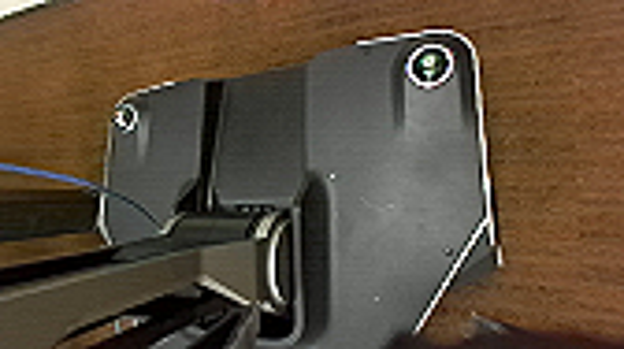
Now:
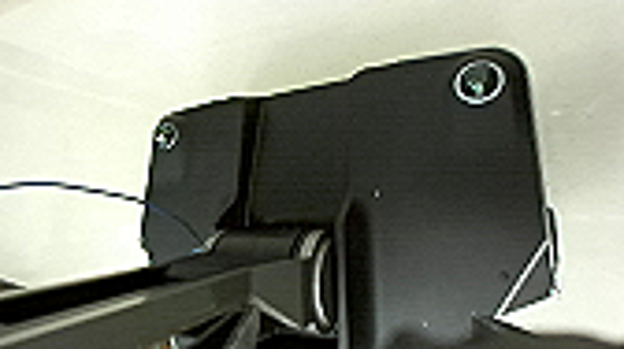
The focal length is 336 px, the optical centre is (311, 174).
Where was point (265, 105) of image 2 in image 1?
[228, 86]
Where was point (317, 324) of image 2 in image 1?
[272, 303]
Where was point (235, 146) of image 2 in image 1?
[196, 128]
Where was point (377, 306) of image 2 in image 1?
[331, 282]
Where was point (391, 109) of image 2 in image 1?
[348, 91]
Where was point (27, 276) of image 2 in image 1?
out of view
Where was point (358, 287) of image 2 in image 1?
[314, 265]
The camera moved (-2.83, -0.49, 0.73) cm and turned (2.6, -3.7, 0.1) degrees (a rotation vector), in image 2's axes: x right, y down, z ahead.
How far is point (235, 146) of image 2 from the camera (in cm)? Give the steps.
Same point in image 1: (196, 128)
Lens distortion: small
With the camera's turn undone = (196, 128) rotated by (-2.6, 3.7, -0.1) degrees = (220, 144)
Disparity in x = 220 - 235 = -15 px
Pixels from centre = 220 - 311 = -91 px
Depth = (focal length · move right - pixels from centre · move ahead) / disparity = (336 · (-2.83) - (-91) · 0.73) / (-15) = (-950.88 - (-66.43)) / (-15) = -884.45 / (-15) = 59.0 cm
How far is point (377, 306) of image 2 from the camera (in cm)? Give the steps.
Same point in image 1: (331, 282)
Lens distortion: small
With the camera's turn undone = (331, 282) rotated by (-2.6, 3.7, -0.1) degrees = (354, 300)
Disparity in x = 354 - 377 = -23 px
Pixels from centre = 354 - 311 = 43 px
Depth = (focal length · move right - pixels from centre · move ahead) / disparity = (336 · (-2.83) - 43 · 0.73) / (-23) = (-950.88 - 31.39) / (-23) = -982.27 / (-23) = 42.7 cm
